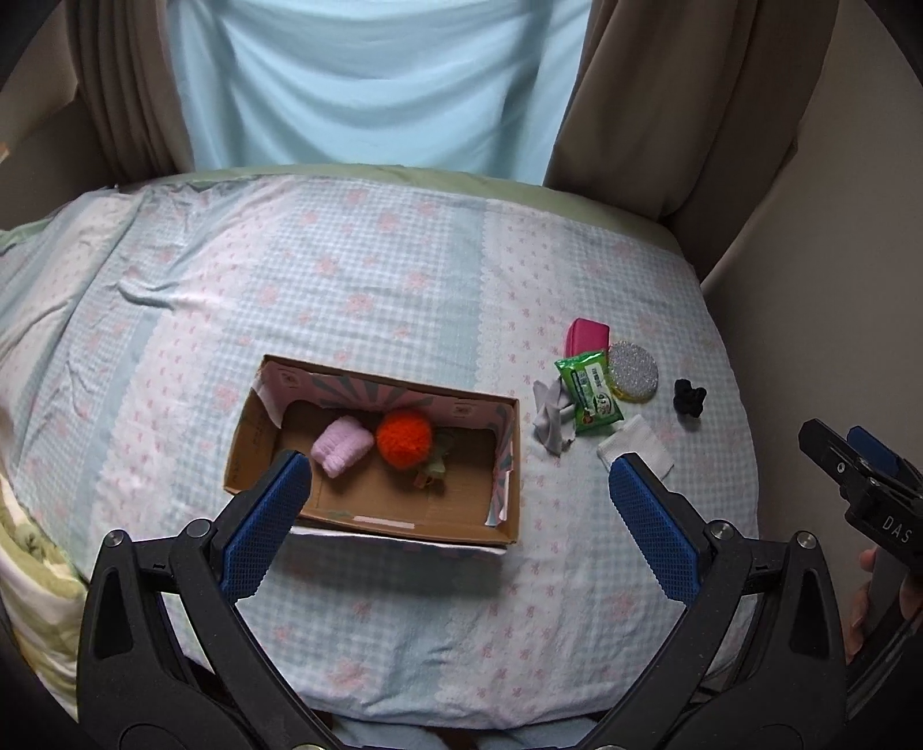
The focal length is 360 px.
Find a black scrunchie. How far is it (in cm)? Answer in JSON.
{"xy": [689, 397], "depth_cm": 50.7}
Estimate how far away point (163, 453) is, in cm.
38.8
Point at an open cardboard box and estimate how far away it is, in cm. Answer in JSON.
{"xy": [254, 438], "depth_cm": 37.0}
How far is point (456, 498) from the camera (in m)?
0.43
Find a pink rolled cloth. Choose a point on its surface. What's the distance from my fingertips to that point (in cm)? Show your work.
Where the fingertips would meet: at (461, 446), depth ≈ 13.1 cm
Pink rolled cloth: at (341, 446), depth ≈ 41.1 cm
Ahead = object depth - fingertip depth = 41.1 - 13.1 = 28.0 cm
Right of the fingertips ≈ -14.8 cm
Down from the fingertips ≈ 8.0 cm
Straight-line distance = √(ahead² + right² + down²) = √(28.0² + (-14.8)² + 8.0²) = 32.7 cm
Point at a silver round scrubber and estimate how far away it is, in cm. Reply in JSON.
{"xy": [634, 368], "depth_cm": 55.1}
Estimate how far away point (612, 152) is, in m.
0.71
